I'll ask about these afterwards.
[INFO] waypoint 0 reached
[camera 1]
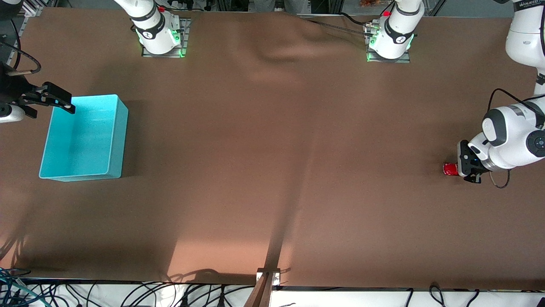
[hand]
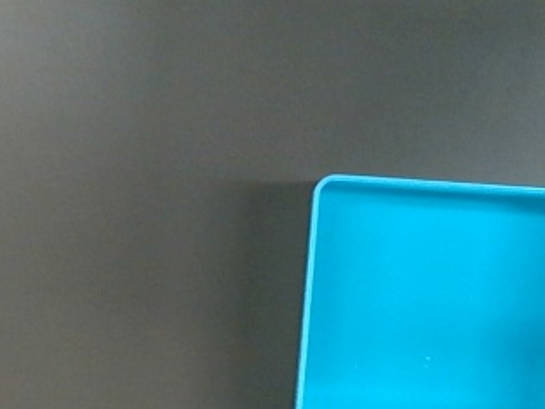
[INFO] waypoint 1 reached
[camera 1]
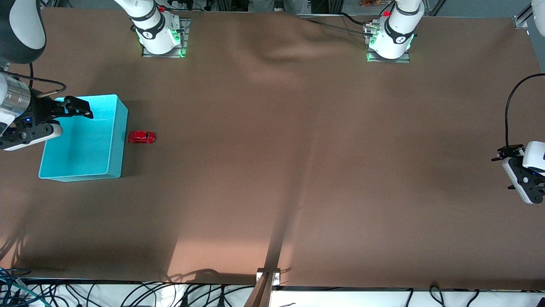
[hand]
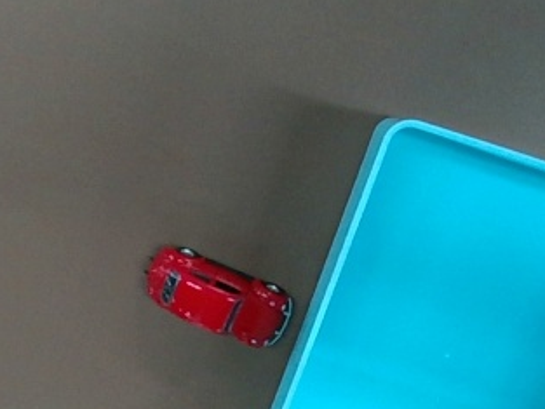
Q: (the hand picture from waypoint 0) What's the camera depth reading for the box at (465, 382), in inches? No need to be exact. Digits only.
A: 23
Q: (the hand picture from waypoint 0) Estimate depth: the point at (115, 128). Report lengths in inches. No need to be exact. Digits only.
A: 22
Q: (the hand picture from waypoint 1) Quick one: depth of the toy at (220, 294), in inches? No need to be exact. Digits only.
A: 18
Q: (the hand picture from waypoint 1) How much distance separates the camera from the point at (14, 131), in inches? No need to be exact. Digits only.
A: 18
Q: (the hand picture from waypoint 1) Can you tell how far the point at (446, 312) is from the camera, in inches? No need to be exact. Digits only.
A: 19
